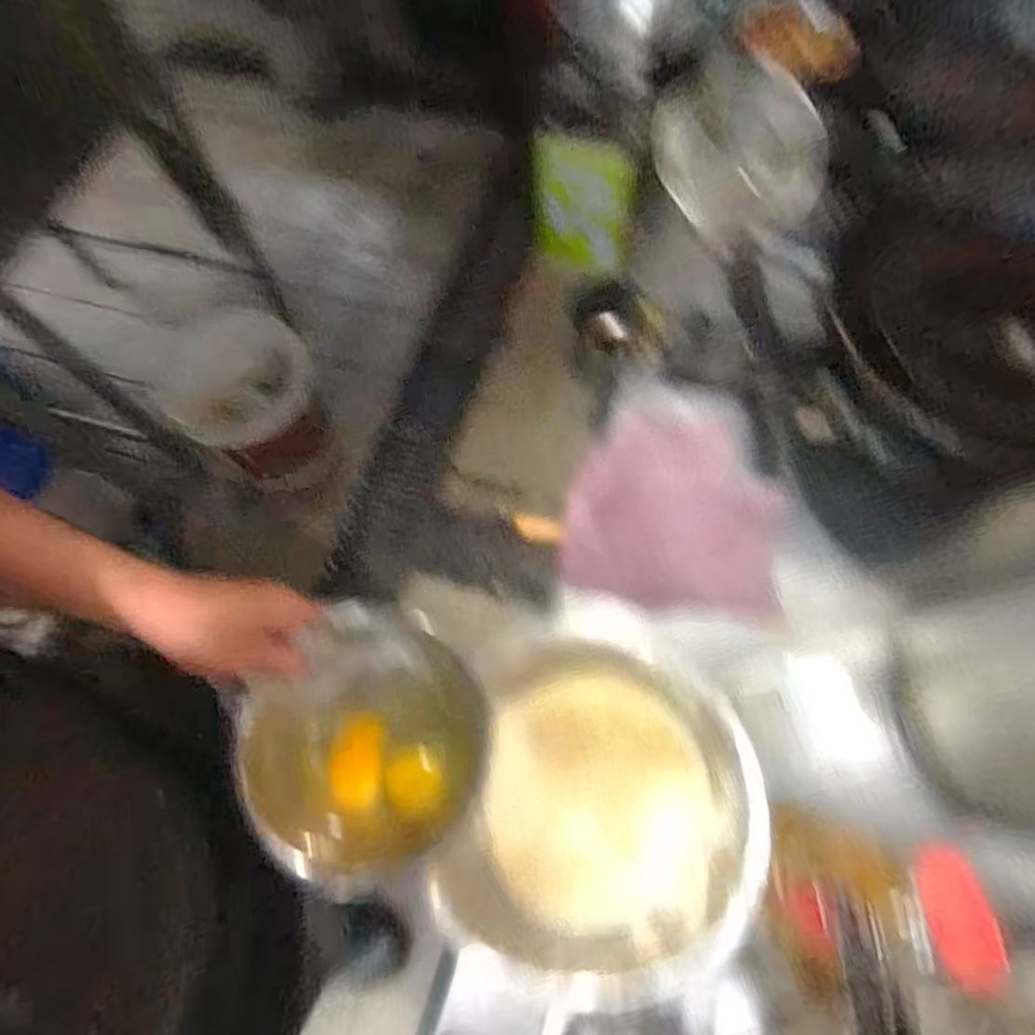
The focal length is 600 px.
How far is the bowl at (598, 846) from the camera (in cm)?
61.2
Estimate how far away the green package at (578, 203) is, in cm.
165.6
